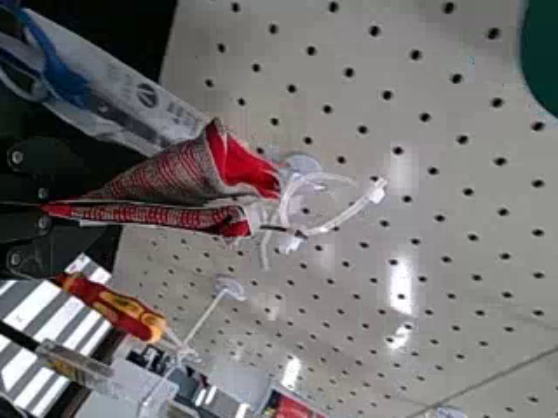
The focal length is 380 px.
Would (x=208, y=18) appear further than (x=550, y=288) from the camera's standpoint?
No

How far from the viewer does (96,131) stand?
279mm

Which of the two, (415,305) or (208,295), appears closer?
(415,305)

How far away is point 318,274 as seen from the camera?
1.192 feet

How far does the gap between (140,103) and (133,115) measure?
0.01 m

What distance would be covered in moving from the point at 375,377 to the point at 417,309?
12.6 centimetres

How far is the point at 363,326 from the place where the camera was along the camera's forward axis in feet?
1.26

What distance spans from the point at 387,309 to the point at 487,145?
178 mm

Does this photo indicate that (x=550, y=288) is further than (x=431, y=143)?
Yes

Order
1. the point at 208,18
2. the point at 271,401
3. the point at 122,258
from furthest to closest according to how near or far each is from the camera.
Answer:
the point at 122,258, the point at 271,401, the point at 208,18

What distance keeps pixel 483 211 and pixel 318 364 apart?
0.27 meters

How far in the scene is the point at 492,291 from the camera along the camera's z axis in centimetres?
31.7

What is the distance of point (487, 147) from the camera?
254 millimetres

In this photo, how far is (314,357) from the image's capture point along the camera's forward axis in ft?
1.45

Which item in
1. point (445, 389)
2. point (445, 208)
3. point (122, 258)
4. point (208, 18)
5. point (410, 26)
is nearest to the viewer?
point (410, 26)

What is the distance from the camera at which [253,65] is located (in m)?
0.27

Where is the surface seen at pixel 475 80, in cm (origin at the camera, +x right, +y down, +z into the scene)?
(11.9, -7.8, 23.4)

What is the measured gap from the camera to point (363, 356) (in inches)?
16.25

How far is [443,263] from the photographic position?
0.32 meters

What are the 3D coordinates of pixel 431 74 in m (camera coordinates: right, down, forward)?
(0.095, -0.084, 0.239)

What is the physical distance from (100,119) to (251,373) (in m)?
0.26

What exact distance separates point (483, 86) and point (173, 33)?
21.1cm

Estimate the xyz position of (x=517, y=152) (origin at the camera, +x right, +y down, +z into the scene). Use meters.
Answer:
(0.153, -0.037, 0.251)
